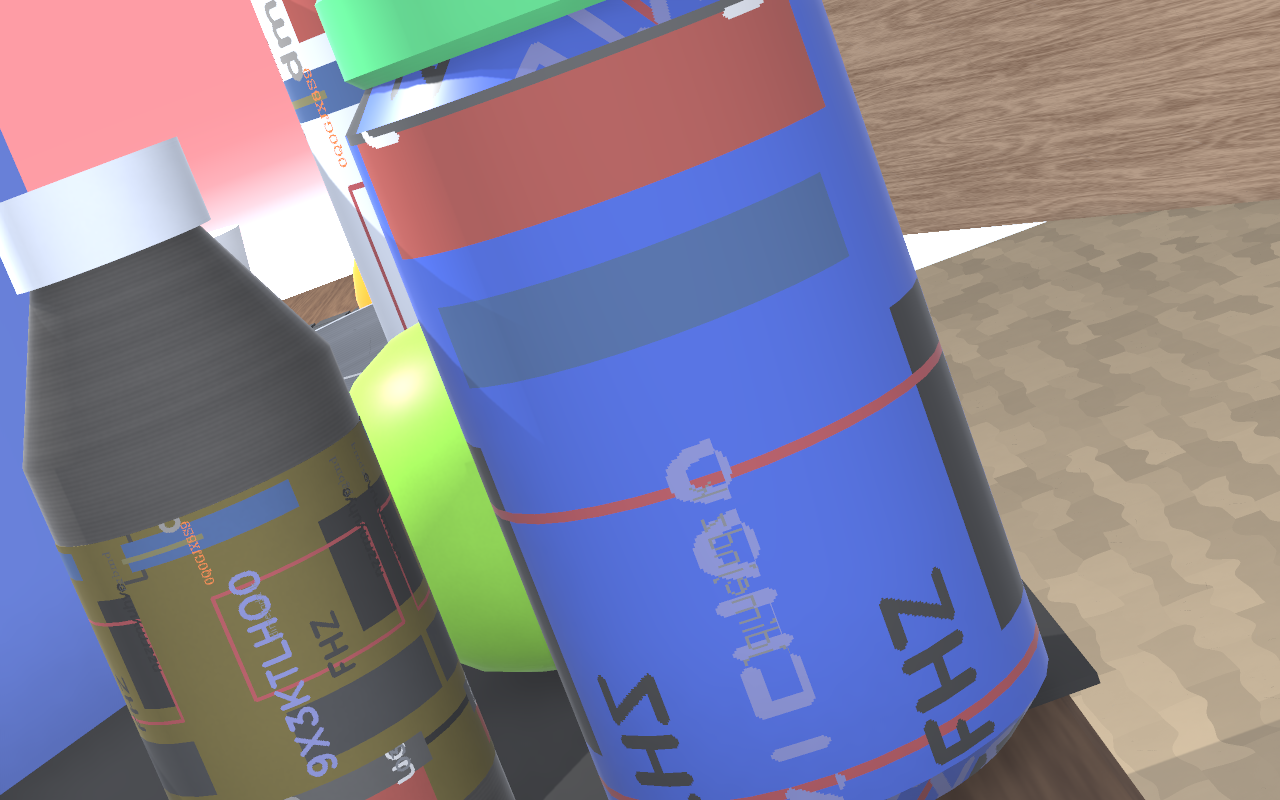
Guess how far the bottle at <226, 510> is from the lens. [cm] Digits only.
28.3

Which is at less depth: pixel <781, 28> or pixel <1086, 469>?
pixel <781, 28>

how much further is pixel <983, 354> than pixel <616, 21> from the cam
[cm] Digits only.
369.1

